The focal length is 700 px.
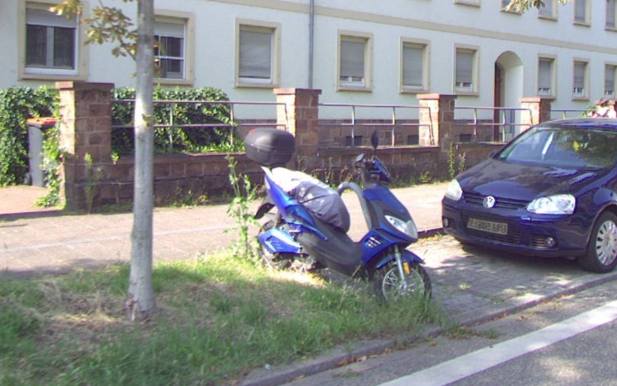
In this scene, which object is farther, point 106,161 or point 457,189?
point 106,161

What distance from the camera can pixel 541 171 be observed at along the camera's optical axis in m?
7.46

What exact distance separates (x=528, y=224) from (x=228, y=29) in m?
11.6

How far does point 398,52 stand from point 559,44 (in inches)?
382

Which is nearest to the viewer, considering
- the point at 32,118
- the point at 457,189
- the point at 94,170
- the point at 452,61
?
the point at 457,189

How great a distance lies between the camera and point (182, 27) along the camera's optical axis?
16.3 metres

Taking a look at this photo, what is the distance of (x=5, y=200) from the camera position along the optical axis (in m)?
9.30

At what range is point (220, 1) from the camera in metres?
16.8

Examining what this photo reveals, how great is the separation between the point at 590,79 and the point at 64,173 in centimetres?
2600

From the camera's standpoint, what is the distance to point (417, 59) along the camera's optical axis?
73.1 feet

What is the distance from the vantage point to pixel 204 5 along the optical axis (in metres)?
16.5

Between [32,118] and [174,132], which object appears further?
[32,118]

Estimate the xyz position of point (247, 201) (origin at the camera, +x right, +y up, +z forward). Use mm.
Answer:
(-561, -68, 6402)

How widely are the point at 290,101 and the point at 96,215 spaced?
381 centimetres

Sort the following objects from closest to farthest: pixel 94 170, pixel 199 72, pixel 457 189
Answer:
pixel 457 189 → pixel 94 170 → pixel 199 72

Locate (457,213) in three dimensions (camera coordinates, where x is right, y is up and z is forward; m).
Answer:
(1.55, -0.19, 7.48)

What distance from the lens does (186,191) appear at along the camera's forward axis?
9.57 metres

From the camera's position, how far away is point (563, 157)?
7997 millimetres

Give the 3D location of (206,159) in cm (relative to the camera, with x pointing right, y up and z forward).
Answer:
(-145, 46, 984)

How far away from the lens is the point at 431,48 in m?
22.4

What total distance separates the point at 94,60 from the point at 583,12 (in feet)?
72.1

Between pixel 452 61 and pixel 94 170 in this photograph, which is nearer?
pixel 94 170

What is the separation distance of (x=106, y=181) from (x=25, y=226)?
1365mm
